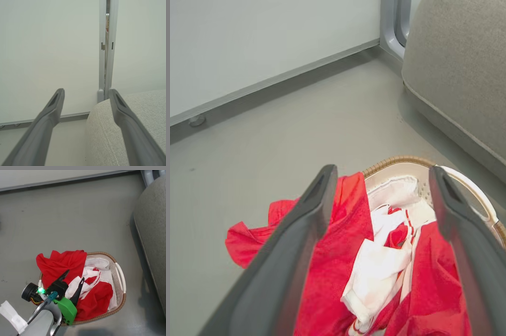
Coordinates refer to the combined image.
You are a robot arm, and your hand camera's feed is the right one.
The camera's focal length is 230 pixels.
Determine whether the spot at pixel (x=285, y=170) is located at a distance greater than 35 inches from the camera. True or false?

False

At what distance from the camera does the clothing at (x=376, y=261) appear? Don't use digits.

Thirteen inches

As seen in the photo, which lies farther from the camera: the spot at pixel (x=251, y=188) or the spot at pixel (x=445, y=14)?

The spot at pixel (x=251, y=188)

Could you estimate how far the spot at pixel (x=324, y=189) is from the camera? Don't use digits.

Four inches

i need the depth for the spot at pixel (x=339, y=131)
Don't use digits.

Twenty-four inches

